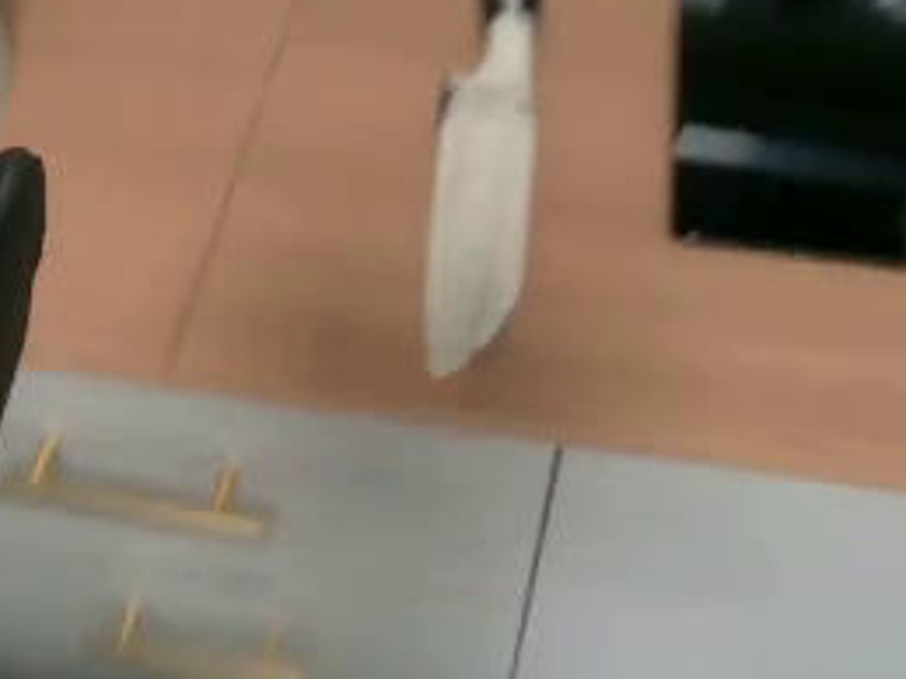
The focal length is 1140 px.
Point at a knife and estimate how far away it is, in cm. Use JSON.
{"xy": [484, 169], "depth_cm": 51.5}
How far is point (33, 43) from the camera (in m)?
0.587
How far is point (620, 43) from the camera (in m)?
0.581
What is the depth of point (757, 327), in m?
0.480
